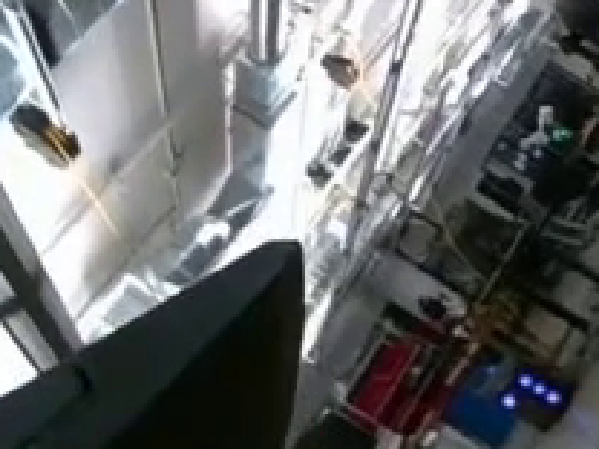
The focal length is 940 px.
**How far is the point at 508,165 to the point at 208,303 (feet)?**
18.2 feet.

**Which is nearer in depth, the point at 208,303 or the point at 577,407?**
The point at 208,303.

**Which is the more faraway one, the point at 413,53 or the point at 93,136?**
The point at 413,53.

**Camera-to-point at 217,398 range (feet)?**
0.3 feet.

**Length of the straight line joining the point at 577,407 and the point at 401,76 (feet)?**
7.4 feet.

